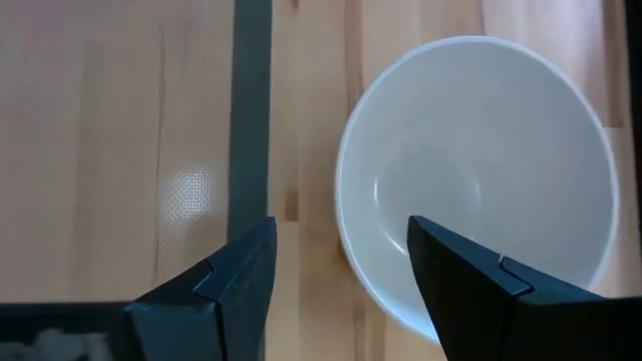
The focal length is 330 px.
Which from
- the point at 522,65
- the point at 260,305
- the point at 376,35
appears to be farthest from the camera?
the point at 376,35

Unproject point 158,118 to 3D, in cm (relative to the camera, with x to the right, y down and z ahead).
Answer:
(-9.8, -3.7, 19.8)

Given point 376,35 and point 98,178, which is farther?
point 376,35

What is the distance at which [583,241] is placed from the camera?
171 mm

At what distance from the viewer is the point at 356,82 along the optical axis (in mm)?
223

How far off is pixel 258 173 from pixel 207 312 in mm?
156

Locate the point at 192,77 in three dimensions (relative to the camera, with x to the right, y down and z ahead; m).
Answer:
(-0.080, -0.063, 0.203)

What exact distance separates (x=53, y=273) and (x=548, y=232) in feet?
0.94

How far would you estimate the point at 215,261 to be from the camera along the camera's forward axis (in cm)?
7.4

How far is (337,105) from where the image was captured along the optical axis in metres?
0.22

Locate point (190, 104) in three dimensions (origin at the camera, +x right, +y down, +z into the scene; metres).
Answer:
(-0.080, -0.046, 0.202)

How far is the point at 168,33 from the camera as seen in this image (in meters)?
0.20

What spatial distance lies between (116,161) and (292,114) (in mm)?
109

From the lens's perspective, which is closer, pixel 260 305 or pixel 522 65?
pixel 260 305

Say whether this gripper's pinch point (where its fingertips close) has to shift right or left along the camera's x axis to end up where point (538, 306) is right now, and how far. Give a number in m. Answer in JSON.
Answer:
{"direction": "right", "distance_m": 0.026}

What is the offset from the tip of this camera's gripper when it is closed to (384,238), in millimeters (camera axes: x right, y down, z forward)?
(33, 21, 109)

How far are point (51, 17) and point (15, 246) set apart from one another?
0.437ft

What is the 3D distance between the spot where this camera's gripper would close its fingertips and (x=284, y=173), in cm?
10.8

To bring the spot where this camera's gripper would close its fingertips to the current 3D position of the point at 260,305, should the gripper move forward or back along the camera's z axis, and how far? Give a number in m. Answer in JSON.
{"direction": "back", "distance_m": 0.025}

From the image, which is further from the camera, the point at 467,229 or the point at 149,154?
the point at 467,229

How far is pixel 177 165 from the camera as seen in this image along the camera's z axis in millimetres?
198

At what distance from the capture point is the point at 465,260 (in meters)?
0.07

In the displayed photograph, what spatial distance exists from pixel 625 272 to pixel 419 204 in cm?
18.4

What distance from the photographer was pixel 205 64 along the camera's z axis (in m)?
0.20

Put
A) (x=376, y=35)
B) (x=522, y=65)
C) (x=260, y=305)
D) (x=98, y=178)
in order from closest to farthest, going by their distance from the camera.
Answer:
(x=260, y=305)
(x=522, y=65)
(x=98, y=178)
(x=376, y=35)

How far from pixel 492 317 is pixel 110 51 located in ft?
0.76

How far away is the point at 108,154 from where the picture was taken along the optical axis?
0.19 meters
